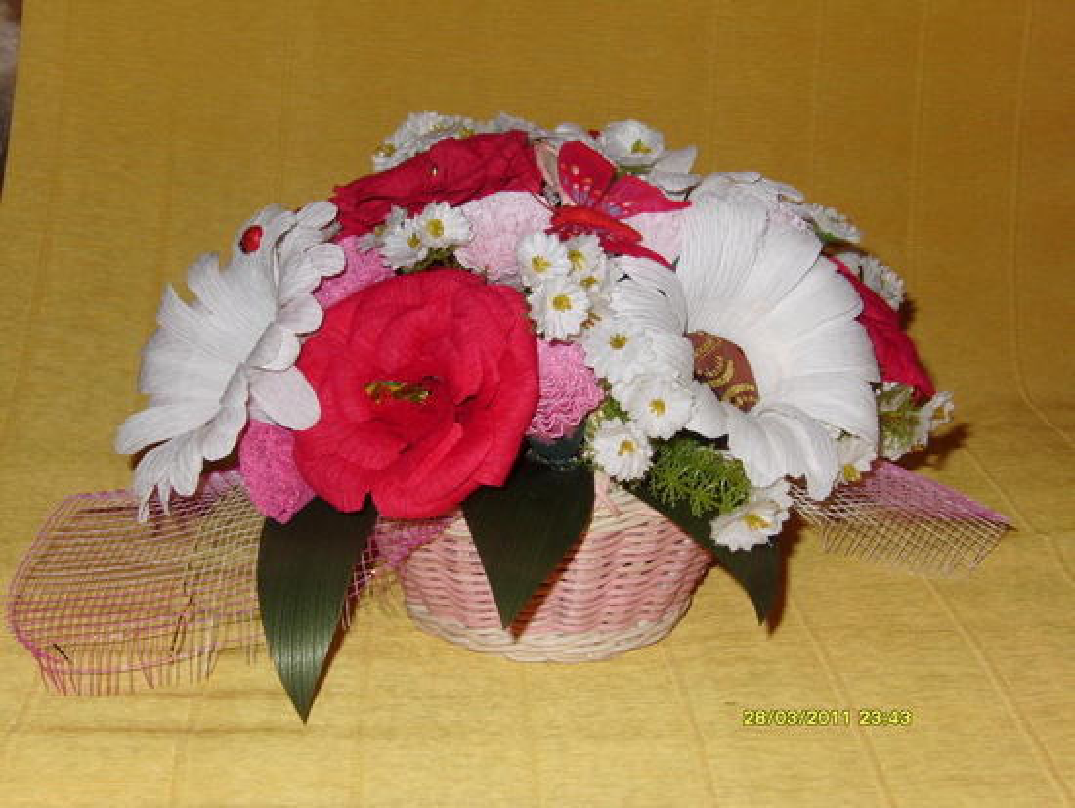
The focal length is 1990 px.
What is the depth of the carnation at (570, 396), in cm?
80.0
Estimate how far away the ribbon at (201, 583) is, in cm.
89.9
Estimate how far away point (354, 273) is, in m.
0.796
